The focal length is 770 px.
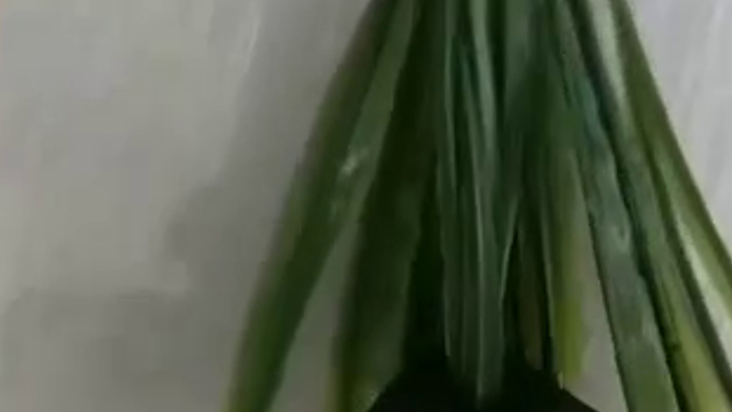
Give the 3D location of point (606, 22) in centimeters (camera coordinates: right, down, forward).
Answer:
(3.4, -2.6, 10.8)

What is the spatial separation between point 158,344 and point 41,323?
1.8 centimetres

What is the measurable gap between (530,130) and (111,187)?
0.197ft

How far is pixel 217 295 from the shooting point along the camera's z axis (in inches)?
4.34

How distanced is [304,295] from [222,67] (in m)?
0.03

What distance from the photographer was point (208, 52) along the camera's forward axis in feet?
0.36

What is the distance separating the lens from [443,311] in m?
0.10

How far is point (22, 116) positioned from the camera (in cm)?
11.2

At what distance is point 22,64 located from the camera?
112 mm

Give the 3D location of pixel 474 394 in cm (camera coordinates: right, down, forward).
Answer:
(1.4, 2.4, 9.4)

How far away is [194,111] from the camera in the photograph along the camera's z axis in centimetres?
11.1

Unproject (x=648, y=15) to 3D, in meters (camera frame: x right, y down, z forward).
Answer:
(0.041, -0.027, 0.110)

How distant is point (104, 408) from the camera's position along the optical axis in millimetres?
112

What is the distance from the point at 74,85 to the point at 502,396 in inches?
2.90

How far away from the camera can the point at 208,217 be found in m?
0.11

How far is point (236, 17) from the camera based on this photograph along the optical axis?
0.11m

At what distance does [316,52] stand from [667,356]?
67 mm

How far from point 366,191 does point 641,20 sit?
4.7 cm
